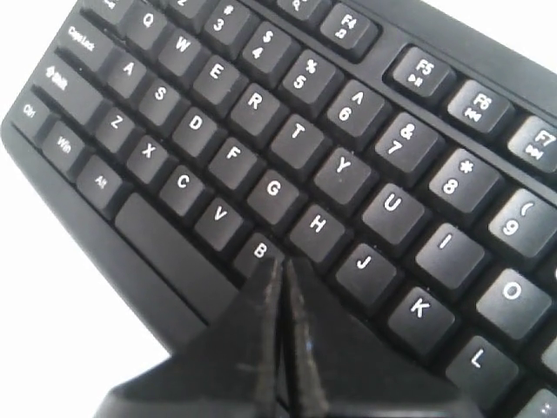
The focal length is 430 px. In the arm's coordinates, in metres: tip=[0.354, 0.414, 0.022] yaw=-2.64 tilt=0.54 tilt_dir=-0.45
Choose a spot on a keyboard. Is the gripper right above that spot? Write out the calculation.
Keyboard: at (202, 138)
Spot straight below the gripper: (298, 302)
Gap right in the picture: about -0.037 m
Gap up in the picture: about 0.053 m
Picture right, in the arm's axes = (cos(yaw), sin(yaw)) = (cos(-2.64), sin(-2.64)) = (-0.877, -0.481)
Picture up, in the arm's axes = (-sin(yaw), cos(yaw)) = (0.481, -0.877)
Move = gap right * picture right + gap up * picture up = -0.037 * (-0.877, -0.481) + 0.053 * (0.481, -0.877) = (0.058, -0.029) m
Goal = tip + move = (0.354, 0.414) + (0.058, -0.029) = (0.412, 0.385) m
Distance to move = sqrt(0.058^2 + (-0.029)^2) = 0.065 m
Lined up (within 0.02 m)? 0.065 >= 0.02, so no
